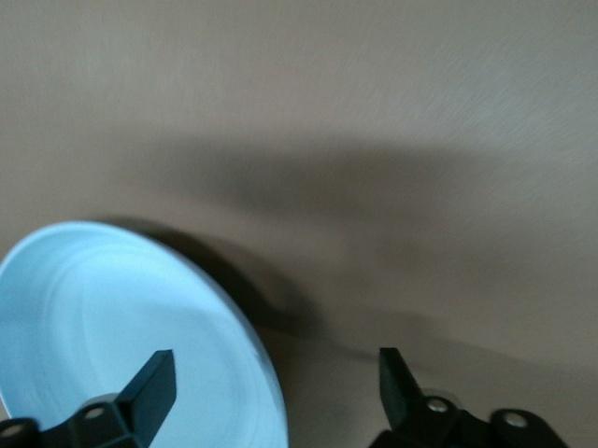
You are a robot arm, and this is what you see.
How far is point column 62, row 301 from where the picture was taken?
~22.3 centimetres
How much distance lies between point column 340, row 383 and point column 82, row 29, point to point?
~23.1 centimetres
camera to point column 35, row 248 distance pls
~20.0 centimetres
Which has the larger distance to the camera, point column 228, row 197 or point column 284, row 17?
Point column 228, row 197
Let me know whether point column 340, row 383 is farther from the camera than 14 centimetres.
Yep
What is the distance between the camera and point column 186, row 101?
~18.1 centimetres
